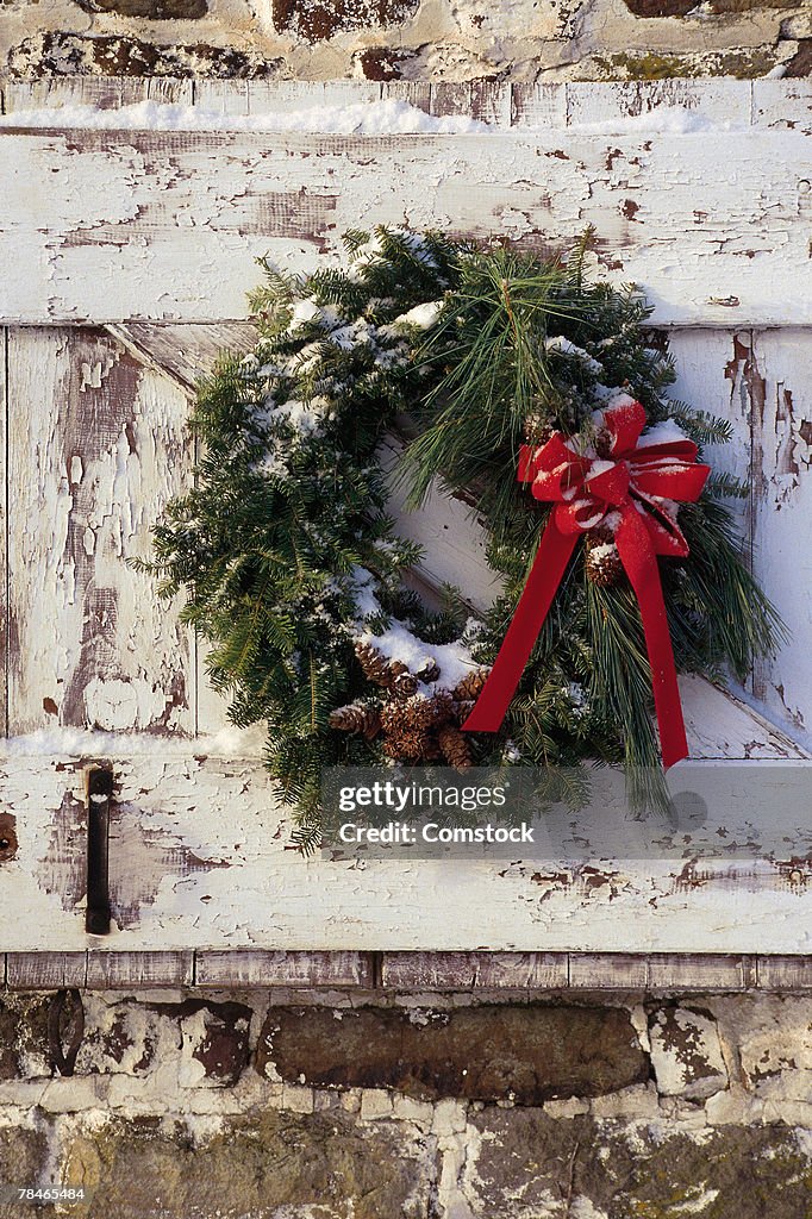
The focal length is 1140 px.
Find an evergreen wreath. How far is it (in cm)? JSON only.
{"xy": [350, 563], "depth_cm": 109.8}
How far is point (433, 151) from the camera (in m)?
1.175
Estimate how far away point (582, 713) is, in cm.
110.0
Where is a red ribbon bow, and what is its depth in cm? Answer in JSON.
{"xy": [636, 533], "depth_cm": 107.6}
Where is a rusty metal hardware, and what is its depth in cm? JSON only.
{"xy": [98, 849], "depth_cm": 119.0}
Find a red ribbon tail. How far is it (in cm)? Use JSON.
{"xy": [654, 632], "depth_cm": 107.7}
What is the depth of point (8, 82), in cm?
118.6
